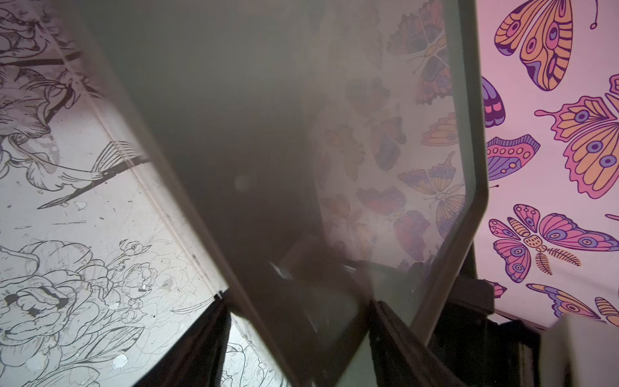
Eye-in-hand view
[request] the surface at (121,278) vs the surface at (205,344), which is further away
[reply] surface at (121,278)
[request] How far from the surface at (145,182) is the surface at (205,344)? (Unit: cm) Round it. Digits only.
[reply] 19
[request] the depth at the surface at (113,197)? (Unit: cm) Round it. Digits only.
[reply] 19
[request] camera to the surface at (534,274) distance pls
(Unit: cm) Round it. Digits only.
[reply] 55
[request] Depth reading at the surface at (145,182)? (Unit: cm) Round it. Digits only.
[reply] 21
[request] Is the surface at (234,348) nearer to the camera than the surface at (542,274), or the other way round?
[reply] surface at (234,348)
